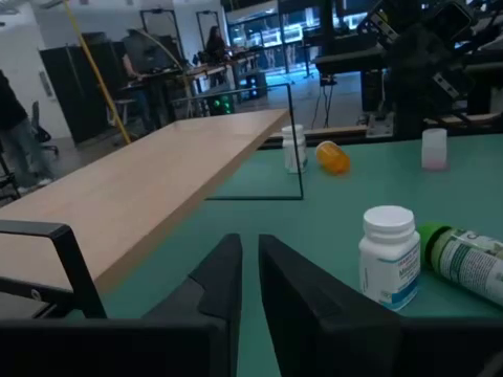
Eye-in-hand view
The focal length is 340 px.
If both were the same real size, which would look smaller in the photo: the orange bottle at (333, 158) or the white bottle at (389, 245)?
the orange bottle
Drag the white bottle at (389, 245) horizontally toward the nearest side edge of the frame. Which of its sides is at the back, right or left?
left
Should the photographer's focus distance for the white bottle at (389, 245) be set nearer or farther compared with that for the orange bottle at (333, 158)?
nearer
